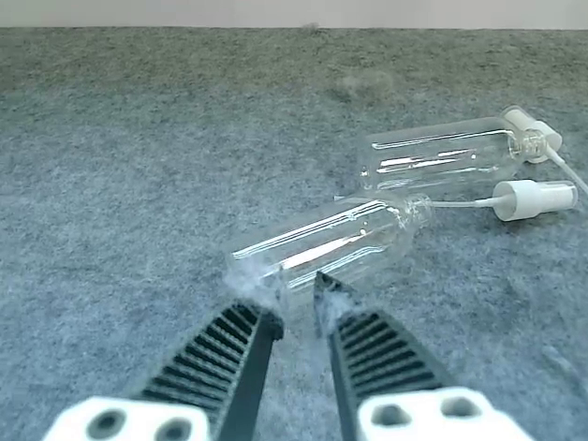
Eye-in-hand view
How far away does pixel [1, 201] sit from the point where this was shot? Roughly is fine.
Answer: 28 cm.
If I'm looking through this camera, how far away is pixel [48, 106]? Roughly is fine.
Answer: 35 cm.
Which one is farther, camera-wise: pixel [287, 73] or pixel [484, 153]?
Answer: Pixel [287, 73].
